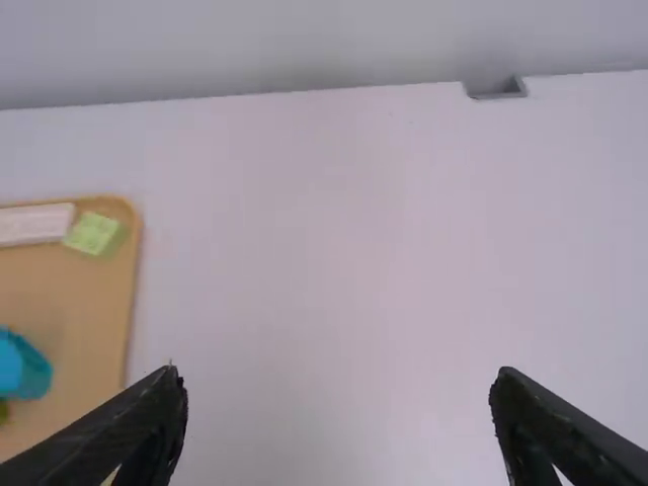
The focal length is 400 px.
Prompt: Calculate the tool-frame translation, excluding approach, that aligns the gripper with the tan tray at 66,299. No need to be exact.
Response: Go 0.20 metres to the left and 0.09 metres down.

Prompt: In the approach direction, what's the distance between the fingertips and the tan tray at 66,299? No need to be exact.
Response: That'd be 0.18 metres.

